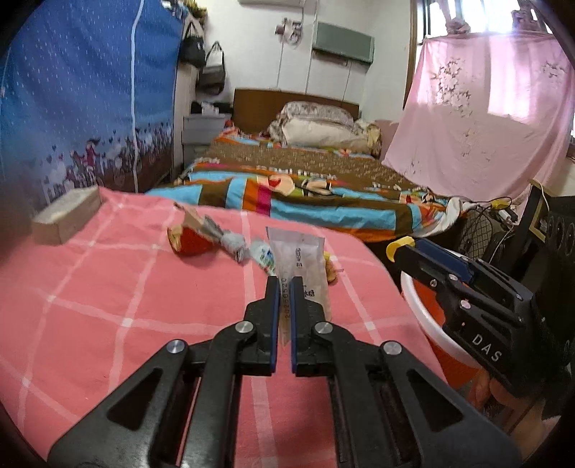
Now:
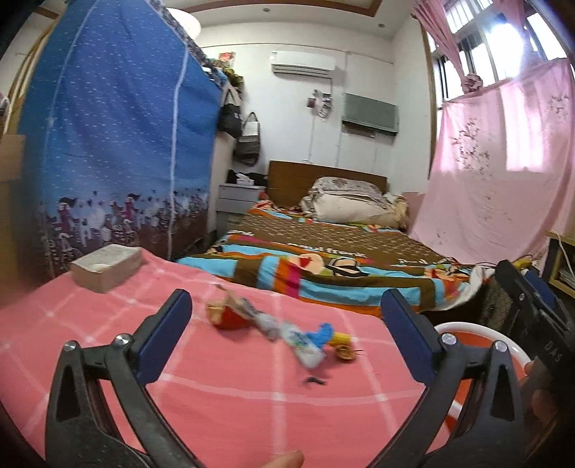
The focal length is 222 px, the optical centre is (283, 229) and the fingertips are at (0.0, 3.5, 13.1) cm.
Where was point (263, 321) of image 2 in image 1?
[230, 241]
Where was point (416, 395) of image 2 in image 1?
[407, 323]
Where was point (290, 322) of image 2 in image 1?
[261, 240]
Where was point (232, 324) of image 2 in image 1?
[195, 249]
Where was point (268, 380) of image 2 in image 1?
[238, 309]
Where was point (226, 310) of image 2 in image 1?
[187, 232]
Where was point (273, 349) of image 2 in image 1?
[243, 273]
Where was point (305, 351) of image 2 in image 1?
[279, 272]
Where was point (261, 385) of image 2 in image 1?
[230, 316]
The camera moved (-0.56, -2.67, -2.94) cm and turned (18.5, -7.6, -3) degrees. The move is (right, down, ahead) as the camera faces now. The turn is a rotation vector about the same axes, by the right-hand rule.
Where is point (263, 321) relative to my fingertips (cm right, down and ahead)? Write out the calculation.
Same point in image 1: (230, 241)
Lens distortion: small
With the camera's turn undone = (230, 241) rotated by (-18.5, 7.6, 3) degrees = (255, 313)
Shift in x = 255 - 263 = -8 px, too small to triangulate
Estimated depth: about 24.8 cm
Right of the camera: about -2.4 cm
Down from the camera: about 11.0 cm
Offset = (right, down, depth) - fingertips = (-2.4, 11.0, 24.8) - (0.0, 3.5, 13.1) = (-2.4, 7.5, 11.7) cm
Is that point where the fingertips would close? no
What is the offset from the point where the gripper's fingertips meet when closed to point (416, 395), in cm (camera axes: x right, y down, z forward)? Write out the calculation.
Same point in image 1: (407, 323)
Lens distortion: too large to triangulate
Estimated depth: about 15.7 cm
Right of the camera: about 14.6 cm
Down from the camera: about 18.1 cm
Offset = (right, down, depth) - fingertips = (14.6, 18.1, 15.7) - (0.0, 3.5, 13.1) = (14.6, 14.6, 2.6) cm
Is that point where the fingertips would close? no
